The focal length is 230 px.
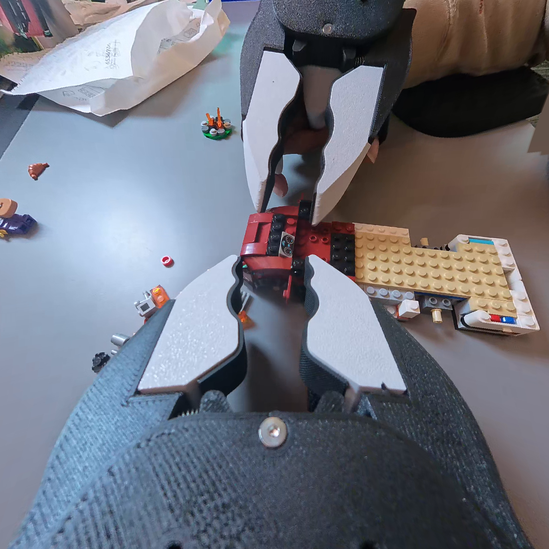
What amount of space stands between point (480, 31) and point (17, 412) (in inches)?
18.44

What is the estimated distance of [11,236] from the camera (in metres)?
0.190

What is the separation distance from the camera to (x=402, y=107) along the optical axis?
0.832 ft

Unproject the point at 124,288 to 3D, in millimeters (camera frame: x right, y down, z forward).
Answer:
(-110, 11, 169)

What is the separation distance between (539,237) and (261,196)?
22.7 centimetres

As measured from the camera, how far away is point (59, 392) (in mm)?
138

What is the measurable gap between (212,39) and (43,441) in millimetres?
468

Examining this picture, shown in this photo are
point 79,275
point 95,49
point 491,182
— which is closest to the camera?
point 79,275

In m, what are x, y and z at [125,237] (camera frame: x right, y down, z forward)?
(-0.123, -0.030, 0.189)

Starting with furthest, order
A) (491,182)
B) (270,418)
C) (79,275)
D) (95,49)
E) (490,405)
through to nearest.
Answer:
(95,49) → (491,182) → (79,275) → (490,405) → (270,418)

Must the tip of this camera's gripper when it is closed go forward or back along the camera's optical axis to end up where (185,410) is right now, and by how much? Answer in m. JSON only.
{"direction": "back", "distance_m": 0.081}

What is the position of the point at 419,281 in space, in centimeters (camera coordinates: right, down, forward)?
(9.3, 0.5, 14.8)

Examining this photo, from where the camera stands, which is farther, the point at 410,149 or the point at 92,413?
the point at 410,149

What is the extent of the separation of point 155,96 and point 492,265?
1.270ft

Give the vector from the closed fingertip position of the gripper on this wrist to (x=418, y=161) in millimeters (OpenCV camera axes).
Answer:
(143, -104, 85)

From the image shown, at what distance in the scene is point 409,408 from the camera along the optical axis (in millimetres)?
58

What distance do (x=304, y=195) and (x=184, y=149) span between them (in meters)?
0.138

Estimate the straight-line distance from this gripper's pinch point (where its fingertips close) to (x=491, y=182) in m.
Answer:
0.229

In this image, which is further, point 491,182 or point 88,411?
point 491,182

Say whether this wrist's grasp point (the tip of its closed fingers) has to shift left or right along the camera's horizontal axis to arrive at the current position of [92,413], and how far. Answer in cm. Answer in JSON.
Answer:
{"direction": "left", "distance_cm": 4.4}

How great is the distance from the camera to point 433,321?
149 millimetres

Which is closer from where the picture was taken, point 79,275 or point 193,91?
point 79,275

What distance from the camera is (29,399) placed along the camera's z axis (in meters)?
0.136

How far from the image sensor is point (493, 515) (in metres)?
0.042

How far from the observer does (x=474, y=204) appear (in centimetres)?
20.3

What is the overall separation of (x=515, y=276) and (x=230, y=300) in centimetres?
18.5

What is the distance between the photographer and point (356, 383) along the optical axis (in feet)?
0.208
